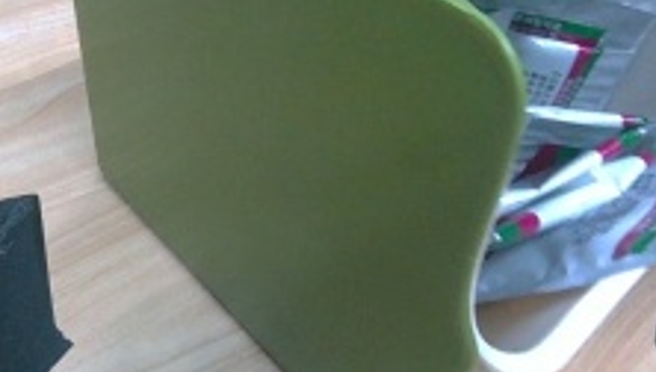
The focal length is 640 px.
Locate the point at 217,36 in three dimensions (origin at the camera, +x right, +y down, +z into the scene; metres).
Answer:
(-0.025, -0.033, 0.141)

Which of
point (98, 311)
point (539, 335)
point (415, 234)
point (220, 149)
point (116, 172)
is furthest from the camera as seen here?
point (116, 172)

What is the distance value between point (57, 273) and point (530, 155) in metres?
0.148

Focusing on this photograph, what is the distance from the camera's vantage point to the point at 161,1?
0.155 m

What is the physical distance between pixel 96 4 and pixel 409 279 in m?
0.126

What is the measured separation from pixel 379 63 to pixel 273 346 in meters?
0.107

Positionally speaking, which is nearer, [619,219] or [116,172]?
[619,219]

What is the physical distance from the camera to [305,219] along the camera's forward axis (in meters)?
0.143

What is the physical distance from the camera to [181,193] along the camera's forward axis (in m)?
0.189

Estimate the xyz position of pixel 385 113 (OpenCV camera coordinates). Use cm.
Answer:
(1.0, -1.2, 11.0)

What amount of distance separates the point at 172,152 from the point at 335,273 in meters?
0.067

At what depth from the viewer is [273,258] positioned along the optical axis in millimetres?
162

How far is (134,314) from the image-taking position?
0.195 meters

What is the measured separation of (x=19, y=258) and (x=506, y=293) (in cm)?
11.3

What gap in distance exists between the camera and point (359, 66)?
110 mm

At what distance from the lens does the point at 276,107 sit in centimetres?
13.5

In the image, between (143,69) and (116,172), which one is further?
(116,172)

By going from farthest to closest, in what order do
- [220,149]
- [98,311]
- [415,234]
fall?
1. [98,311]
2. [220,149]
3. [415,234]

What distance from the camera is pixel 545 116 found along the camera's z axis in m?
0.170

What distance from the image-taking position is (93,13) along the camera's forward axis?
0.189 metres

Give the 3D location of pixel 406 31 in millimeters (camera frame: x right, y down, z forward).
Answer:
(12, -24, 99)

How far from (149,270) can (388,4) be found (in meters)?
0.139
